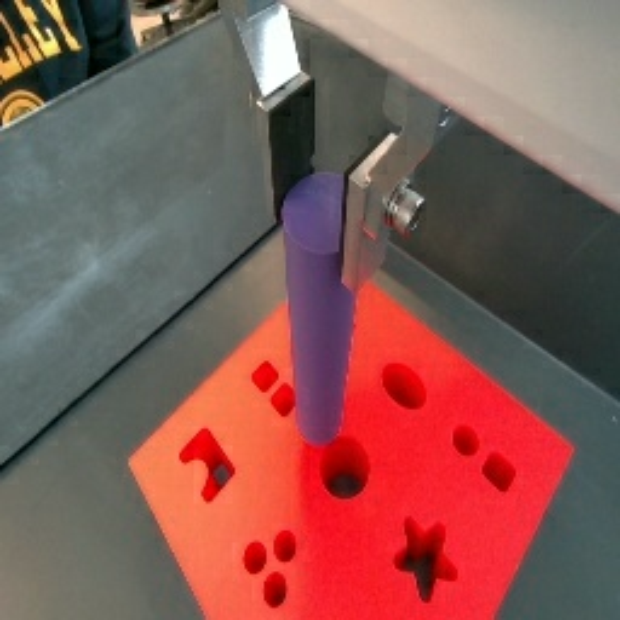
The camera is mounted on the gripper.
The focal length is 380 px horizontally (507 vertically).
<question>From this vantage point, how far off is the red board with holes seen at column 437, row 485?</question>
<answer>0.250 m</answer>
